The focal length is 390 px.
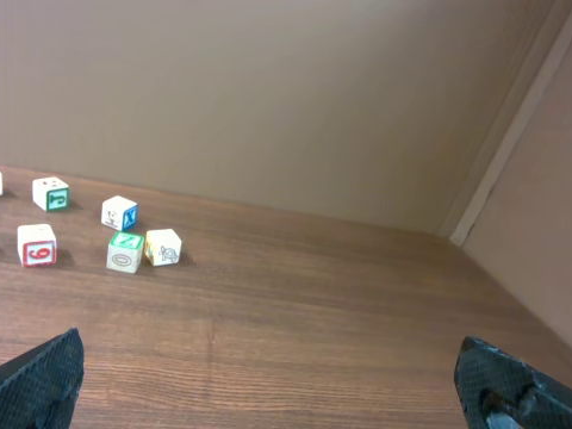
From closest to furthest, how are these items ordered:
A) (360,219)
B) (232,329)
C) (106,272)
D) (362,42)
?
(232,329), (106,272), (362,42), (360,219)

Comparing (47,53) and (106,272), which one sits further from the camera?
(47,53)

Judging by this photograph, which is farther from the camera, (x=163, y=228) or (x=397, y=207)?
(x=397, y=207)

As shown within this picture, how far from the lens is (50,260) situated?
0.380m

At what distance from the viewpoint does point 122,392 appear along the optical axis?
0.916ft

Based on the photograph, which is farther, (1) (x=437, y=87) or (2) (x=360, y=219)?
(2) (x=360, y=219)

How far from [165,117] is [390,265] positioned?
1.320ft

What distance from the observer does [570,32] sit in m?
0.613

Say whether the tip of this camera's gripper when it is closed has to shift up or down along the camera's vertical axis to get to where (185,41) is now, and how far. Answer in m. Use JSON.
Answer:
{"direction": "up", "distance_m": 0.274}

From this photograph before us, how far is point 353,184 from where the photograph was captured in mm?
677

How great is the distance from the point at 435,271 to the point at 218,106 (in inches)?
16.48

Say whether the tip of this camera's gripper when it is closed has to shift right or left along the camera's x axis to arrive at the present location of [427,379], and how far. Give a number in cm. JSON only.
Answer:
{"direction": "right", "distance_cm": 14.3}

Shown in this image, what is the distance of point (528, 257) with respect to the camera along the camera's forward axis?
2.031 ft

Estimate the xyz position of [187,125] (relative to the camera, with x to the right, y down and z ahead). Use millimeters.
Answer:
(-148, -134, 576)

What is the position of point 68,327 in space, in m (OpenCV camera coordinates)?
(-0.184, 0.095, 0.318)

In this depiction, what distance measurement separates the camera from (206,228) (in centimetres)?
53.8

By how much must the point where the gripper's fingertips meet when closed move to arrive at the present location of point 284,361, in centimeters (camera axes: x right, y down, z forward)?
(0.2, 10.0, 25.8)

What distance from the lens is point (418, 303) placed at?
0.512m

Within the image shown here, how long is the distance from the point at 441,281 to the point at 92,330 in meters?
0.480

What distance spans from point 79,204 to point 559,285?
0.679 meters

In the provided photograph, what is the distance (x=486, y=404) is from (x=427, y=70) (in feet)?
2.027

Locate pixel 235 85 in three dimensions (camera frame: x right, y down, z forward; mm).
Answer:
(-75, -190, 565)

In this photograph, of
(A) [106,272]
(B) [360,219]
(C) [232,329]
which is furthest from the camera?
(B) [360,219]

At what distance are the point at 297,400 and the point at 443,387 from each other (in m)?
0.159

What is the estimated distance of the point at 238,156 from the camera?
614 millimetres

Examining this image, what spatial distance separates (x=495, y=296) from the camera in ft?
1.952

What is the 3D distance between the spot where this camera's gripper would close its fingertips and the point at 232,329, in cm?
29.0
